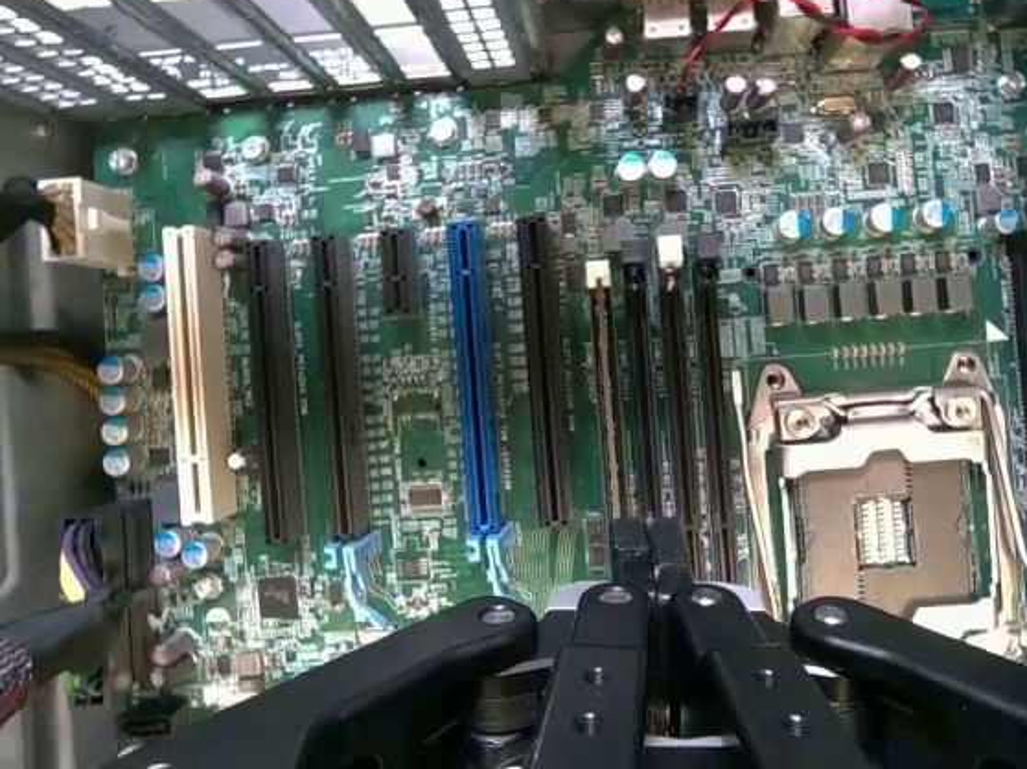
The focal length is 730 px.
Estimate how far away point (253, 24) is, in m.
0.172
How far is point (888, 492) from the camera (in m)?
0.210
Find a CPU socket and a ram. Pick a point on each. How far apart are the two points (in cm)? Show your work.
CPU socket: pixel (882, 521), depth ≈ 21.1 cm
Ram: pixel (604, 383), depth ≈ 21.4 cm
Difference across the image ≈ 9.1 cm
Depth difference = 21.4 - 21.1 = 0.3 cm
Straight-line distance = √(difference across the image² + depth difference²) = √(9.1² + 0.3²) = 9.1 cm
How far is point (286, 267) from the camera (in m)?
0.220
